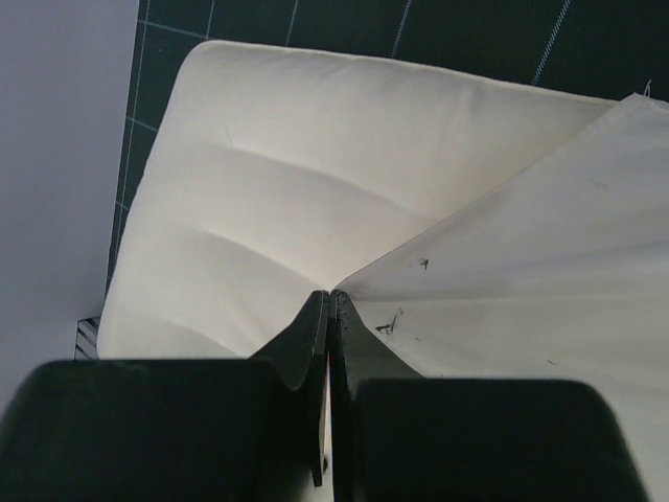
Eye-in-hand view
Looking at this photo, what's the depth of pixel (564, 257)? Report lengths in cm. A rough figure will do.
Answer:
19cm.
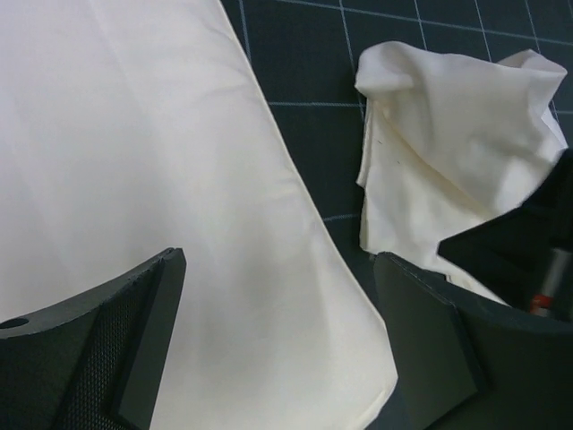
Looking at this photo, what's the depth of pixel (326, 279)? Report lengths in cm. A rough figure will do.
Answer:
22cm.
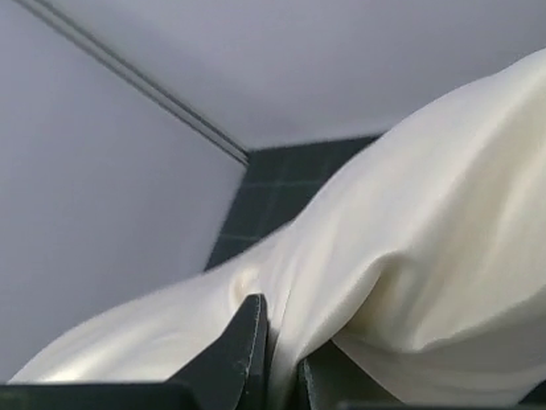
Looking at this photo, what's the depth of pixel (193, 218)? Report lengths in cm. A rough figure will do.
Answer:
101cm.
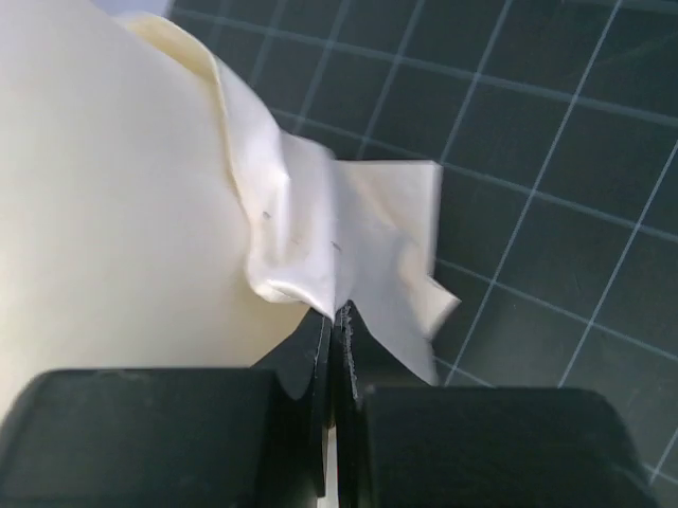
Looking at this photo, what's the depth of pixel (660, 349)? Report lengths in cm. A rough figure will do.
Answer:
40cm.
